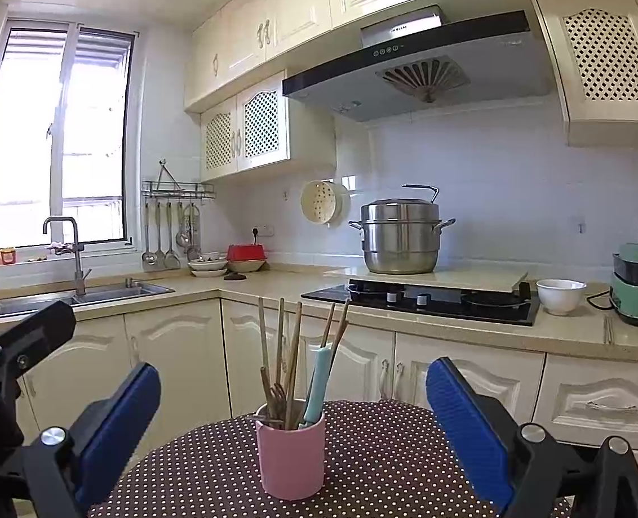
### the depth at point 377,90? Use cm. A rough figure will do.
119 cm.

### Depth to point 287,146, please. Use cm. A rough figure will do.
143 cm.

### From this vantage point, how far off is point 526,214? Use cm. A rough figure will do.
110 cm.

